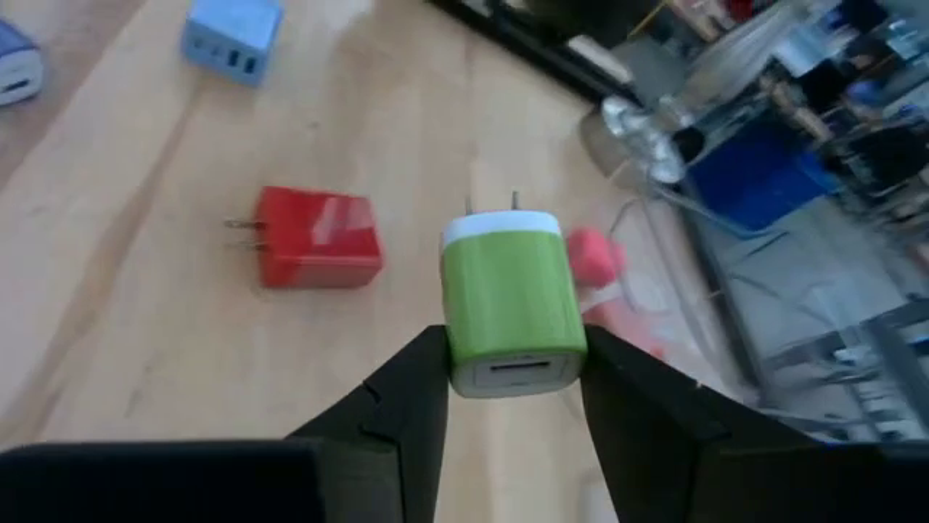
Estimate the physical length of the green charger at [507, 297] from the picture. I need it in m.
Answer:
0.041 m
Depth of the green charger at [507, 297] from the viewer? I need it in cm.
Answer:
9.4 cm
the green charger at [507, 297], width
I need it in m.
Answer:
0.027 m
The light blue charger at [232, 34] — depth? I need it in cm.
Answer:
26.1 cm
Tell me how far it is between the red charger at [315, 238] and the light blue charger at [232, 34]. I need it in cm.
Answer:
13.6 cm
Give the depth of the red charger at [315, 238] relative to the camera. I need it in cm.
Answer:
22.5 cm
